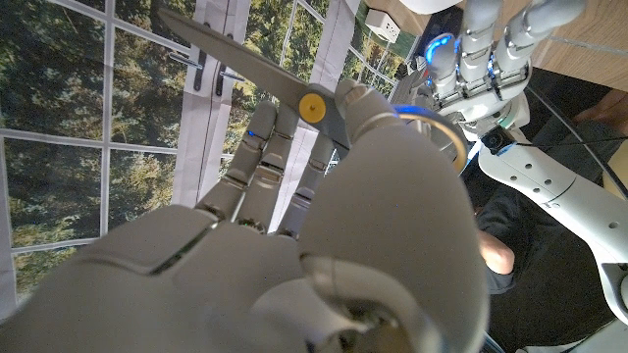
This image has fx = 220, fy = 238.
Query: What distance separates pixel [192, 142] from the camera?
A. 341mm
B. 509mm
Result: B
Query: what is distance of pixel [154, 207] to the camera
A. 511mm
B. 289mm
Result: A
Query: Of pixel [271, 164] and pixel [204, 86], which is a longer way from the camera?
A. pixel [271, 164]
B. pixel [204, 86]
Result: B
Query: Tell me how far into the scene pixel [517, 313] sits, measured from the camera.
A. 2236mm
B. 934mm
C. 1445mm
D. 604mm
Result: C
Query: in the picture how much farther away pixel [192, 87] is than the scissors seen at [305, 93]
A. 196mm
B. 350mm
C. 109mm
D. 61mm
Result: B
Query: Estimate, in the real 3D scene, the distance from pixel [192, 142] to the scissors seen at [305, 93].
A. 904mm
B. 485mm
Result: B
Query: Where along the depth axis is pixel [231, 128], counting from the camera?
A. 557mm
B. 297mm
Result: A
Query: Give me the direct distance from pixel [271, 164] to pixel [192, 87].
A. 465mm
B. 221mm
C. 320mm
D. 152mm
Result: A
